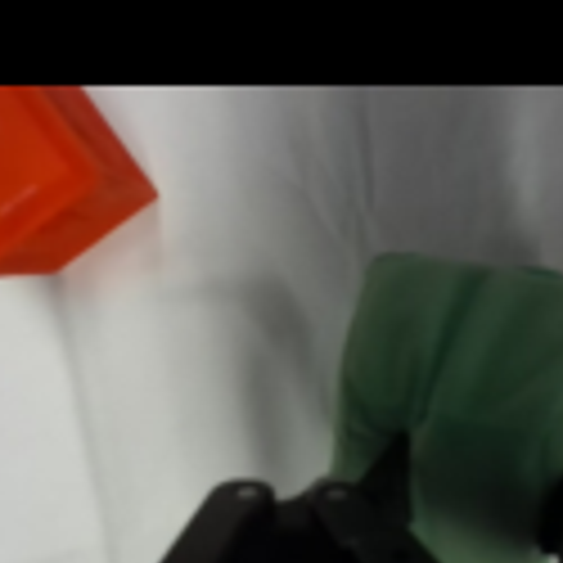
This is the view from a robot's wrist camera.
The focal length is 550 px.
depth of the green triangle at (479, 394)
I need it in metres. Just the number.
0.122
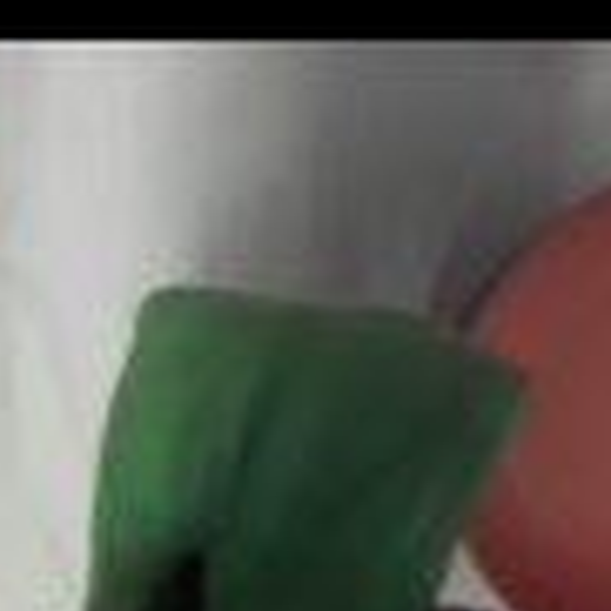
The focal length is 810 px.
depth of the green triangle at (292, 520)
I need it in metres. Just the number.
0.130
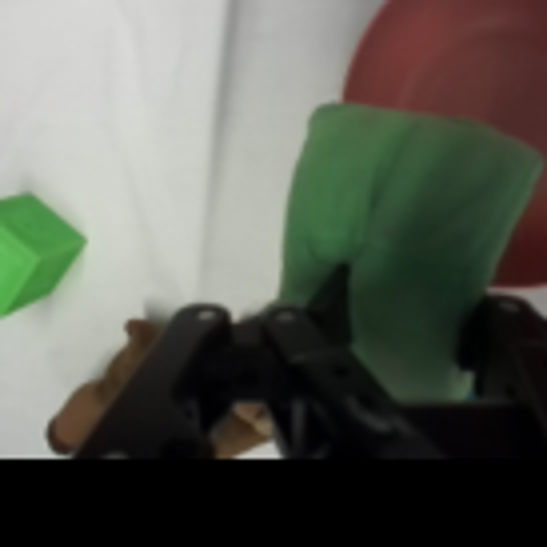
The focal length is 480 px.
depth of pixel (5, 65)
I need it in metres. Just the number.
0.341
